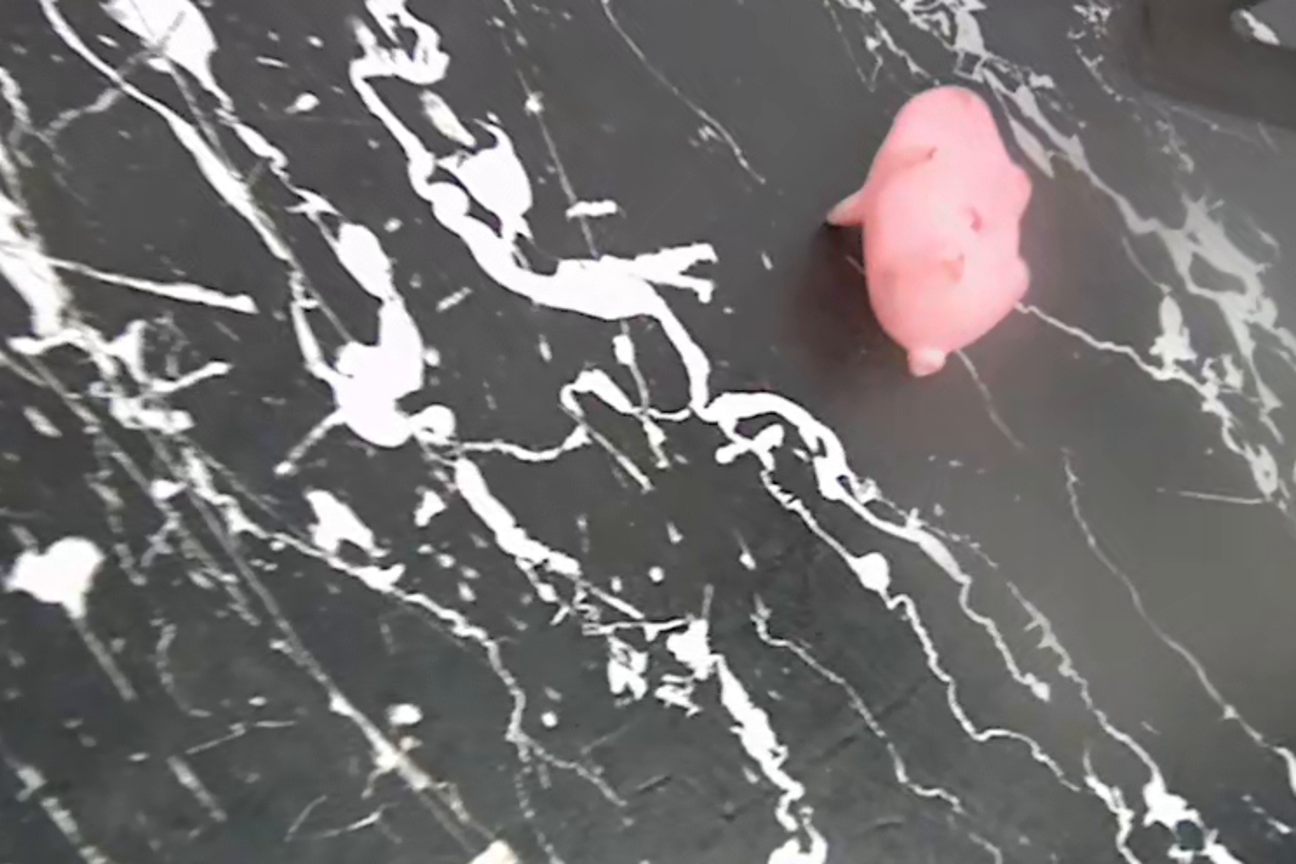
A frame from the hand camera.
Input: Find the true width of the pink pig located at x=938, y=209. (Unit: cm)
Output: 3.6 cm
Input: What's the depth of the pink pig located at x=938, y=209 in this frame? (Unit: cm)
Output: 22.3 cm
